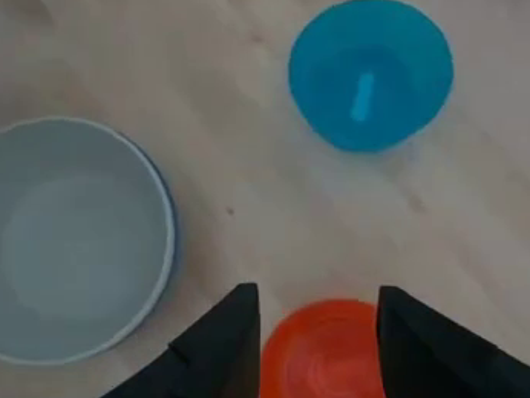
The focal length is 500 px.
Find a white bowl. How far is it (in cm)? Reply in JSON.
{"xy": [54, 222], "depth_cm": 40.5}
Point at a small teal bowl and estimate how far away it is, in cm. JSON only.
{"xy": [371, 68], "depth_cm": 41.4}
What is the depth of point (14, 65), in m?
0.45
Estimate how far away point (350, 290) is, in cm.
39.2
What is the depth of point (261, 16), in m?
0.43
